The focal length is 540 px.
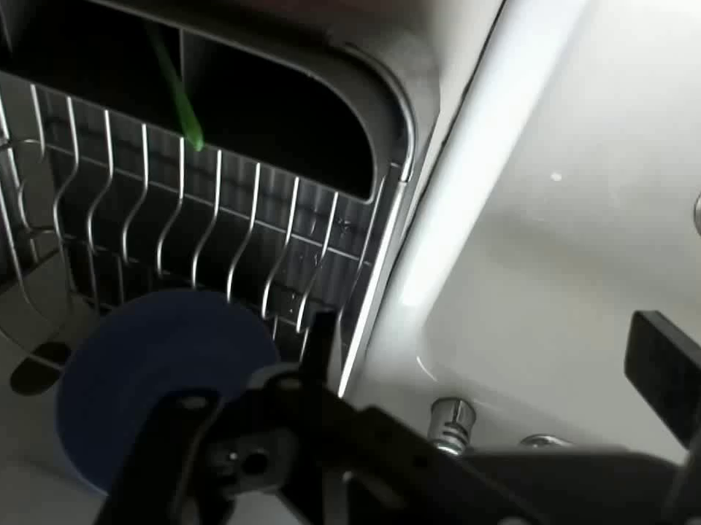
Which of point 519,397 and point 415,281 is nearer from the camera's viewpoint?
point 415,281

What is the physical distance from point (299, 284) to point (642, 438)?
386 millimetres

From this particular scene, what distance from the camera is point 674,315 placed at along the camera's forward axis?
1.990ft

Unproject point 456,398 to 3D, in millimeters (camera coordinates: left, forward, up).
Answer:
(-105, 523, -135)

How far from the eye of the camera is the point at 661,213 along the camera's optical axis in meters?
0.55

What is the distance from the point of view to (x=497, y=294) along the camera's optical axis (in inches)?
23.93

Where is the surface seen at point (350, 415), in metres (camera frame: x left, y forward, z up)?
(0.000, 0.096, -0.028)

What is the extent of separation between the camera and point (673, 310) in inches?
23.78

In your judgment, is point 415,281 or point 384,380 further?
point 384,380

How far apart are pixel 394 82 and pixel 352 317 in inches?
9.38

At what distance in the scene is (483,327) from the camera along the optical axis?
57.4 cm

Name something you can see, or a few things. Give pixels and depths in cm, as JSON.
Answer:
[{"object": "bowl", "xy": [161, 372], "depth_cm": 48.3}]

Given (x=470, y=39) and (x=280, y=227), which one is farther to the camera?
(x=280, y=227)

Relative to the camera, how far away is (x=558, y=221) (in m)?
0.59

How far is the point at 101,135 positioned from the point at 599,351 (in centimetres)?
54.7

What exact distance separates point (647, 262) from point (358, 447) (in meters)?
0.60

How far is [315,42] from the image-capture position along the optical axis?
25.1 centimetres

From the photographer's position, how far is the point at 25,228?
19.47 inches
